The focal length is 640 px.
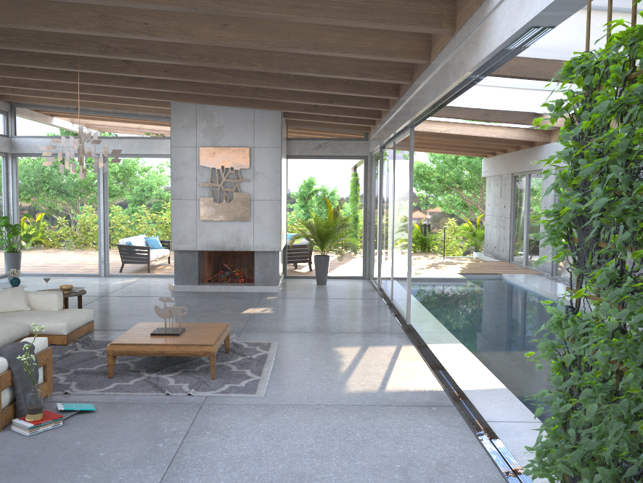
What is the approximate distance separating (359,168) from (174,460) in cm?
1036

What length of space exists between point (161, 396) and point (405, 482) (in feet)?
8.35

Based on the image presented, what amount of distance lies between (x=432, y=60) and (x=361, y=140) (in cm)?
756

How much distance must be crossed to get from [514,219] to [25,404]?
15.0m

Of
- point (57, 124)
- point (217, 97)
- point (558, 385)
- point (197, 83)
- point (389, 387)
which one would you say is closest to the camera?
point (558, 385)

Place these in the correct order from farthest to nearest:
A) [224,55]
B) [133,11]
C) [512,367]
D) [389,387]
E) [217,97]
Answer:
1. [217,97]
2. [224,55]
3. [512,367]
4. [133,11]
5. [389,387]

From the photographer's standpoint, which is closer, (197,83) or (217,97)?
(197,83)

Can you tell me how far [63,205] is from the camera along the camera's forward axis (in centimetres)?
1397

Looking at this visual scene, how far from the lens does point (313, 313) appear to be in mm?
9836

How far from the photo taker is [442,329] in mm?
8753

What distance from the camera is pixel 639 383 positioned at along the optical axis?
7.41 feet

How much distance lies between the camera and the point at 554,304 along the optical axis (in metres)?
11.3

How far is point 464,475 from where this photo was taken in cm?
412

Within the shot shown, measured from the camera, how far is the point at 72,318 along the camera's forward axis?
305 inches

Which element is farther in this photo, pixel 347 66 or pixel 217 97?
pixel 217 97

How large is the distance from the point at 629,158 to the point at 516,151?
52.1 feet

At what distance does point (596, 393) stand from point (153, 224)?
12.5 meters

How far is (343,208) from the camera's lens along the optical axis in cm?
1405

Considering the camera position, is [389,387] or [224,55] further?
[224,55]

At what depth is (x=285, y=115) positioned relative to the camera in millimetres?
12248

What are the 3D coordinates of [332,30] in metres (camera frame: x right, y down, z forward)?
(0.10, -2.12, 6.48)

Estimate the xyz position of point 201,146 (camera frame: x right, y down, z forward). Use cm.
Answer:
(-221, -175, 1180)

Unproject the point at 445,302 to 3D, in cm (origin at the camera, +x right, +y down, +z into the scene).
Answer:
(220, 108, 1143)
